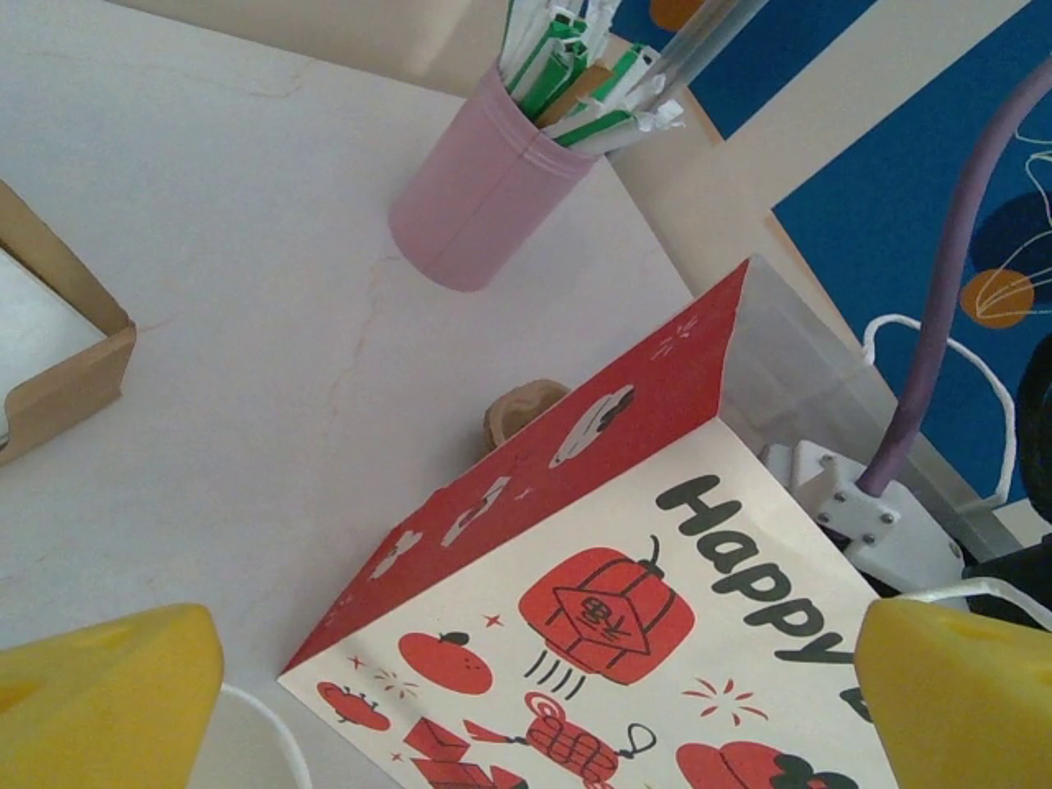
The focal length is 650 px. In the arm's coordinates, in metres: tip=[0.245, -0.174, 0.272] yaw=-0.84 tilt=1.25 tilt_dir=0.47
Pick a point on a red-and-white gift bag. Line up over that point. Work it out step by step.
Red-and-white gift bag: at (615, 609)
Going straight down, the gripper lands: below the picture
Error right in the picture ≈ 0.074 m
Error up in the picture ≈ 0.042 m
Picture right, in the arm's axes = (cos(yaw), sin(yaw)) = (cos(-0.84), sin(-0.84)) = (0.667, -0.745)
Picture up, in the arm's axes = (-sin(yaw), cos(yaw)) = (0.745, 0.667)
Move = error right · picture right + error up · picture up = 0.074 · (0.667, -0.745) + 0.042 · (0.745, 0.667) = (0.081, -0.027) m
Goal = tip + move = (0.245, -0.174) + (0.081, -0.027) = (0.326, -0.201) m
Distance to move = √(0.081² + (-0.027)²) = 0.085 m
Lined up before the move (within 0.02 m)? 0.085 ≥ 0.02, so no
